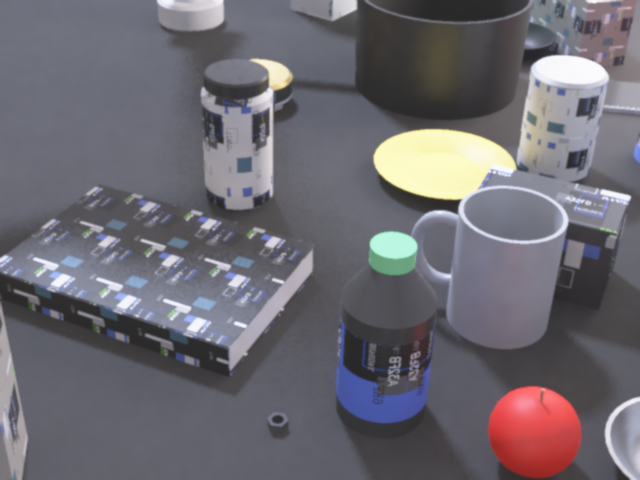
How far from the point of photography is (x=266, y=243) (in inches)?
31.91

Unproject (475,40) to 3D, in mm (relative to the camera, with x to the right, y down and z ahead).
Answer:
(167, -214, 1025)

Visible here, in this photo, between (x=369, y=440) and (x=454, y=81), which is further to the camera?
(x=454, y=81)

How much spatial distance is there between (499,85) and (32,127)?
51.8cm

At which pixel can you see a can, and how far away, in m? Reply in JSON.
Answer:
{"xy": [562, 117], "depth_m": 0.919}

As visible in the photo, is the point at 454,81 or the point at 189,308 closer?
the point at 189,308

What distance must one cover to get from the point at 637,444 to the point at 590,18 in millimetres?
666

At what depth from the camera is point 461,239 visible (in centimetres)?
72.5

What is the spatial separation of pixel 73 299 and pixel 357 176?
0.338 metres

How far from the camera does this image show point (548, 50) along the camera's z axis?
4.119 feet

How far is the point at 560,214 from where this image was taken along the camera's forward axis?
732 millimetres

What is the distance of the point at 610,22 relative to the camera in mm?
1181

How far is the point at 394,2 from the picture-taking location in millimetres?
1186

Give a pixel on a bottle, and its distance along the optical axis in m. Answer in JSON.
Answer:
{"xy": [385, 341], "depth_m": 0.615}

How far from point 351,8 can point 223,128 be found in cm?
56.5

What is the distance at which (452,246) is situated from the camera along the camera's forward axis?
2.838 feet

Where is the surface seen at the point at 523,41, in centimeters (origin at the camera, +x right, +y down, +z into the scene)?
(23.0, -22.5, 108.2)

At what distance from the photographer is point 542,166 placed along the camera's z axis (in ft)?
3.129

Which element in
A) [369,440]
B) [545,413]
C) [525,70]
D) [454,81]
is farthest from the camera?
[525,70]
